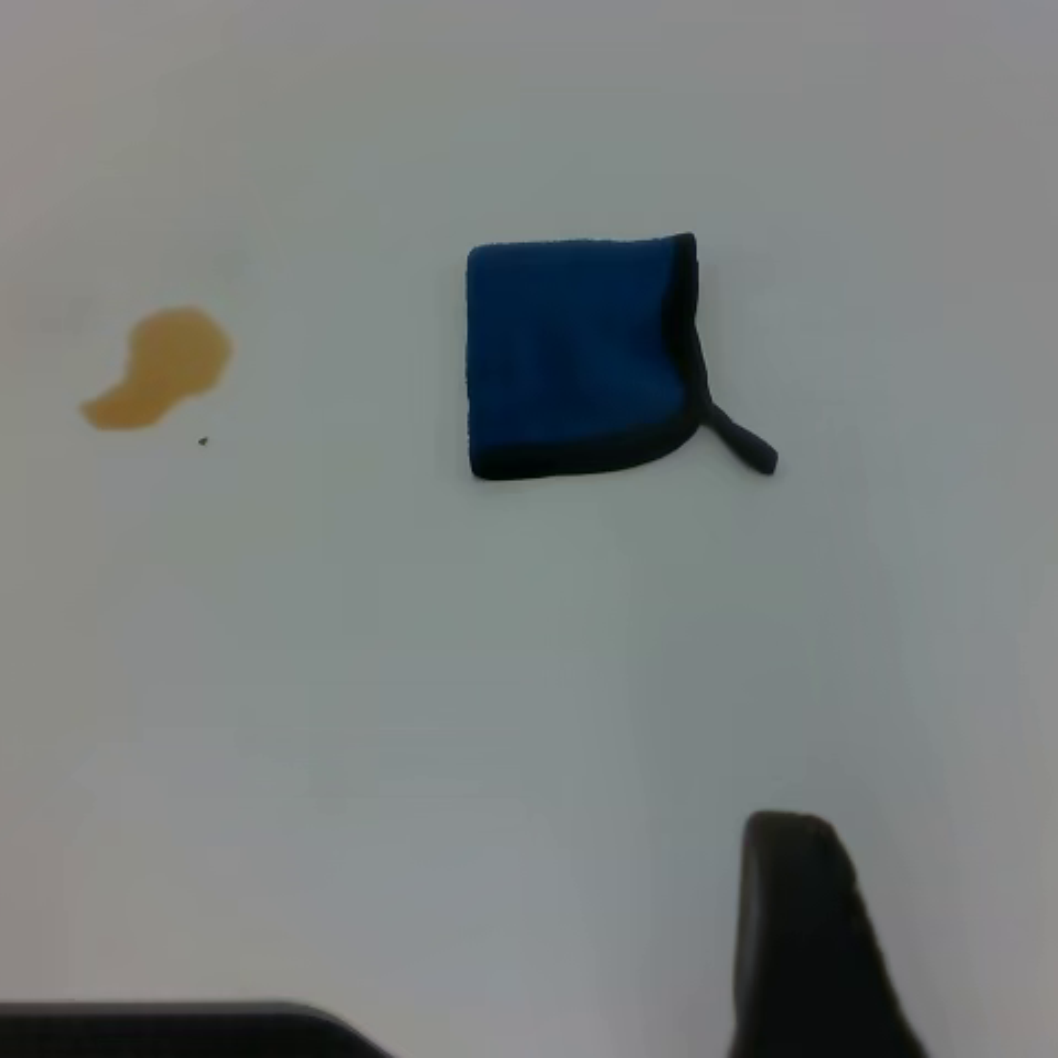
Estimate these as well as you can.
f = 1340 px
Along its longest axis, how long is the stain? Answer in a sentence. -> It measures roughly 76 millimeters.
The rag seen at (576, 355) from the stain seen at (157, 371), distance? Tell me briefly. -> Approximately 193 millimeters.
